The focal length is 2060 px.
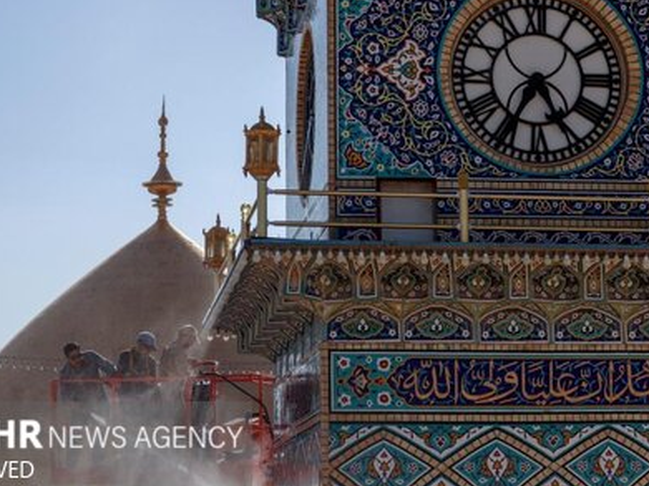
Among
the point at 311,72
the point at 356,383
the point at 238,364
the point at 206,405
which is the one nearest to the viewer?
the point at 356,383

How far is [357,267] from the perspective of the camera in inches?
704

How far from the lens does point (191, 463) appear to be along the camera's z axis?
28.1 m

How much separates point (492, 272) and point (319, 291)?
1.53 metres

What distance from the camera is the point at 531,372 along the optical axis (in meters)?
18.2

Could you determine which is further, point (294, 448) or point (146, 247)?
point (146, 247)

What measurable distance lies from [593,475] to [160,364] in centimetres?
1191

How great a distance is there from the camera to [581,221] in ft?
61.5

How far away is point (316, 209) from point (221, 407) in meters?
12.4

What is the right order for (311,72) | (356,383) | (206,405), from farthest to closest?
(206,405) → (311,72) → (356,383)

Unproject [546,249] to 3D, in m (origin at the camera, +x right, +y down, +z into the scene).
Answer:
(1.94, 0.06, 17.93)

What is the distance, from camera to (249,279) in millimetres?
19068

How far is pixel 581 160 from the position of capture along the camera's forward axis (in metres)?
18.9

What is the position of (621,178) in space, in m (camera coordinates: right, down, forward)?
(2.74, -0.60, 18.92)

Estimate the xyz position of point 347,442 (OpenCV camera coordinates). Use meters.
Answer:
(0.20, 1.73, 17.91)

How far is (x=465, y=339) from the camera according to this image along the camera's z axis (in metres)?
18.2

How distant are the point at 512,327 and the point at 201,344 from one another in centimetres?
1673

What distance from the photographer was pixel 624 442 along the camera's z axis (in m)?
18.3

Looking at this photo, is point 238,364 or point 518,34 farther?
point 238,364

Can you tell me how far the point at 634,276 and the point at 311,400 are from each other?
3.18m

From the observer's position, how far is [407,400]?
1801cm

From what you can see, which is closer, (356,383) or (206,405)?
(356,383)

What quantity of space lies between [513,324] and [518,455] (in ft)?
3.80
